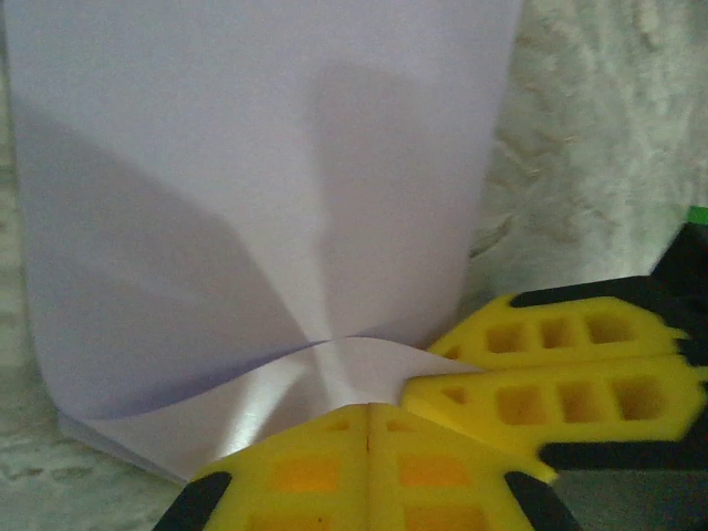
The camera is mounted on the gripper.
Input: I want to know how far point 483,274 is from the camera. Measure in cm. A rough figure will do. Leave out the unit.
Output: 13
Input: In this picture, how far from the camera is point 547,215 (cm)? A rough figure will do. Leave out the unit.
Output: 15
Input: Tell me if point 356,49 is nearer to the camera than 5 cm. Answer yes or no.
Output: No.
